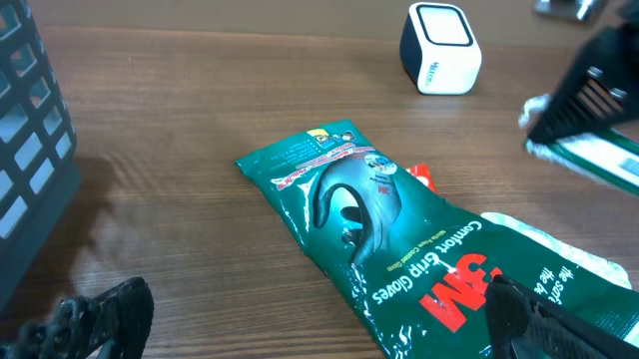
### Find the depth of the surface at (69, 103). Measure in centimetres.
36.9 cm, roughly.

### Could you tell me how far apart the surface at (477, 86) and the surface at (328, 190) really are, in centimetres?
I'd say 36.4 cm.

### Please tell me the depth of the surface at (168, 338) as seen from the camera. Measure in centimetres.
Around 20.5 cm.

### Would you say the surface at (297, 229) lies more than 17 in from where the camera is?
No

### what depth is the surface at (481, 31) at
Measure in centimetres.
Depth: 61.4 cm.

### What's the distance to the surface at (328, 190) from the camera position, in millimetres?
Roughly 271 mm.

